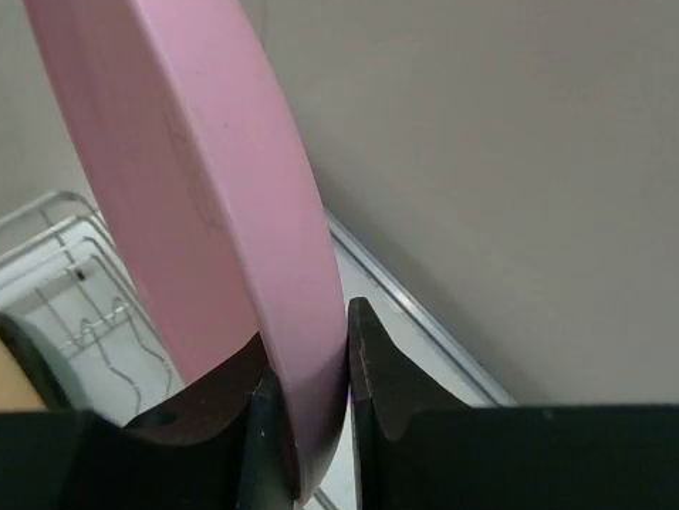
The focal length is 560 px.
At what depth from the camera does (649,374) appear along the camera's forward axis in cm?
44.6

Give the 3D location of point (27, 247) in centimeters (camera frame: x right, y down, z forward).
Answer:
(-29.4, -0.7, 53.0)

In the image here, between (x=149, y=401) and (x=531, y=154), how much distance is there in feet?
1.228

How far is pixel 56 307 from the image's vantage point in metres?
0.512

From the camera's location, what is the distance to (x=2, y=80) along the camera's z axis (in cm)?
38.5

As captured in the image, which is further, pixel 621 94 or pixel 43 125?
pixel 43 125

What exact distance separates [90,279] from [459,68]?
0.379 meters

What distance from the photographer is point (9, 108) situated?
0.406 metres

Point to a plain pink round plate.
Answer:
(175,148)

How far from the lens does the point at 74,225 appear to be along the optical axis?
0.548 metres

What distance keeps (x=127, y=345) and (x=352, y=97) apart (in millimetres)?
305

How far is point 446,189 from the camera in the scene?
0.496 meters

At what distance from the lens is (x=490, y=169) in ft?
1.453

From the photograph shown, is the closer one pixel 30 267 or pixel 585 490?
pixel 585 490

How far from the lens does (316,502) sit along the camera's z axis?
0.476 meters

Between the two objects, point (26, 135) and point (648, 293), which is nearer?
point (648, 293)

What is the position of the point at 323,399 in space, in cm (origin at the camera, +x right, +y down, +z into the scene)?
(-0.3, 2.7, 10.6)

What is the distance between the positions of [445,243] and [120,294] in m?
0.311
